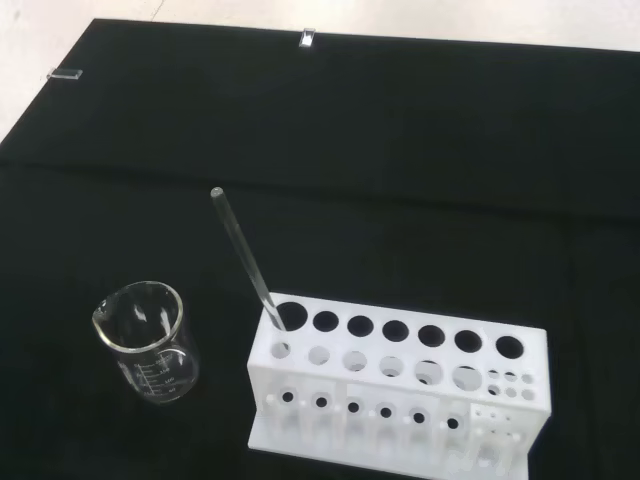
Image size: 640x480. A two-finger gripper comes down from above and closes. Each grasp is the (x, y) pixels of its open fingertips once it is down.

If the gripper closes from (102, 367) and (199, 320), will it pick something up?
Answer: Yes

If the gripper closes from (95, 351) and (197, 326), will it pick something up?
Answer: Yes

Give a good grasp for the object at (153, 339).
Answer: [[94, 358], [198, 312]]

